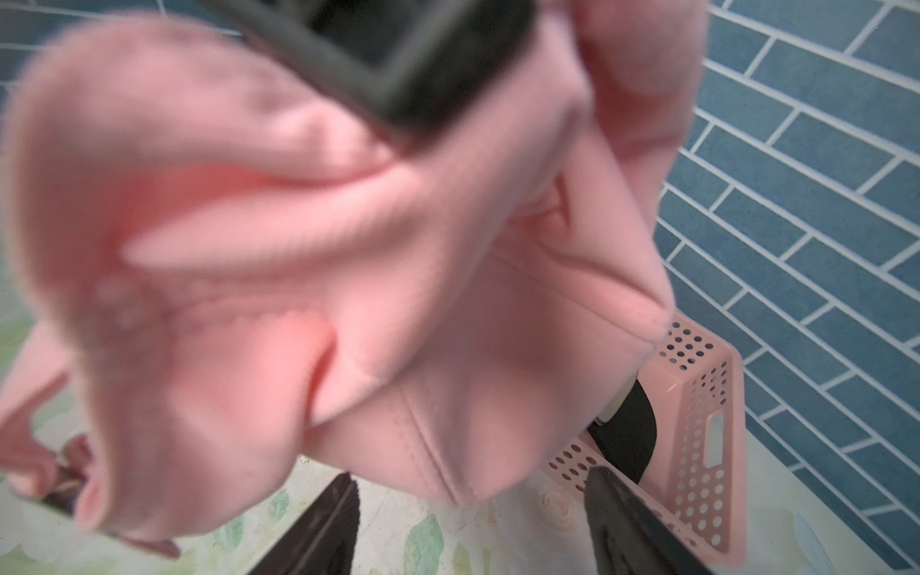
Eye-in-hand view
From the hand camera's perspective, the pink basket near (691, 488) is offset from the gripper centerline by 21.9 centimeters down.
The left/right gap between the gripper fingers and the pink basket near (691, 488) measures 22.9 centimeters to the right.
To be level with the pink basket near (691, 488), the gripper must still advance 15.2 centimeters.
